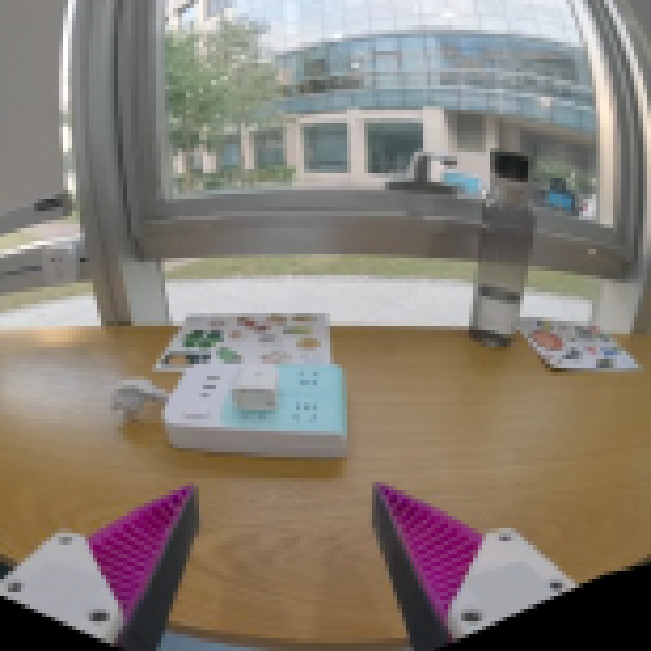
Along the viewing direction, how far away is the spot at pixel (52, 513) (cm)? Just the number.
20.5
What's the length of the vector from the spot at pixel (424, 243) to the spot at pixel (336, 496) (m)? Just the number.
0.392
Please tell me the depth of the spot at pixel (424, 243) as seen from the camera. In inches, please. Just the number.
20.6
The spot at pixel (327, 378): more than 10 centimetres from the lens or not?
Yes
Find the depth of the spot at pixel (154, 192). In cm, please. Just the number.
50.0
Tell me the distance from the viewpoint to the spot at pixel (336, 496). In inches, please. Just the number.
10.0
